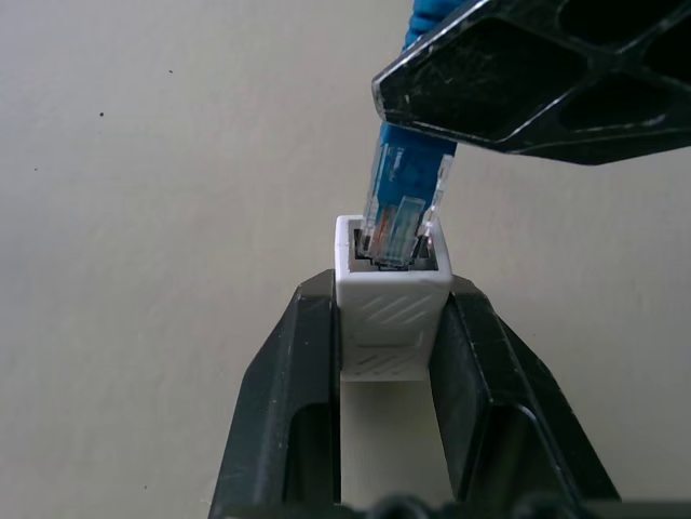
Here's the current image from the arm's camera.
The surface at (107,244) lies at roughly 11.0 cm from the camera.
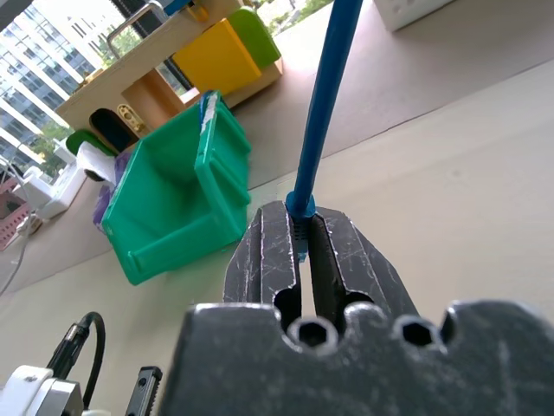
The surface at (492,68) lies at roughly 27.7 cm from the camera.
